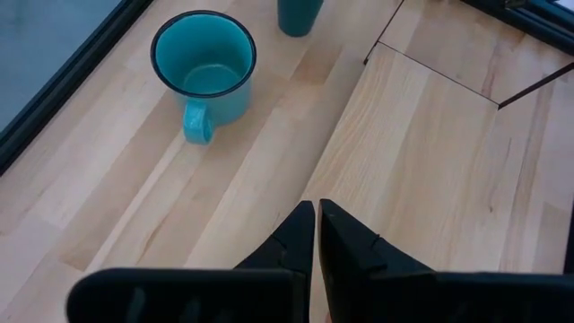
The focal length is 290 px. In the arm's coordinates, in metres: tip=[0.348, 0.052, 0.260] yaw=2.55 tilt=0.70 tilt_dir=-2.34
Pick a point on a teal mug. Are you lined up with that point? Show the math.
Teal mug: pixel (204, 52)
Going straight down, the gripper lands at: (267, 251)
Offset right in the image ≈ -0.094 m
Offset up in the image ≈ 0.250 m
Image right, in the arm's axes = (cos(yaw), sin(yaw)) = (cos(2.55), sin(2.55)) = (-0.830, 0.558)
Image up, in the arm's axes = (-sin(yaw), cos(yaw)) = (-0.558, -0.830)
Move = offset right × image right + offset up × image up = -0.094 × (-0.830, 0.558) + 0.250 × (-0.558, -0.830) = (-0.061, -0.260) m
Target = tip + move = (0.348, 0.052) + (-0.061, -0.260) = (0.287, -0.208) m
Distance to move = √((-0.061)² + (-0.260)²) = 0.267 m
Lined up (within 0.02 m)? 0.267 ≥ 0.02, so no
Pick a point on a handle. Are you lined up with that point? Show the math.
Handle: pixel (198, 126)
Going straight down, the gripper lands at: (267, 251)
Offset right in the image ≈ -0.085 m
Offset up in the image ≈ 0.128 m
Image right, in the arm's axes = (cos(yaw), sin(yaw)) = (cos(2.55), sin(2.55)) = (-0.830, 0.558)
Image up, in the arm's axes = (-sin(yaw), cos(yaw)) = (-0.558, -0.830)
Move = offset right × image right + offset up × image up = -0.085 × (-0.830, 0.558) + 0.128 × (-0.558, -0.830) = (-0.001, -0.154) m
Target = tip + move = (0.348, 0.052) + (-0.001, -0.154) = (0.347, -0.102) m
Distance to move = √((-0.001)² + (-0.154)²) = 0.154 m
Lined up (within 0.02 m)? 0.154 ≥ 0.02, so no
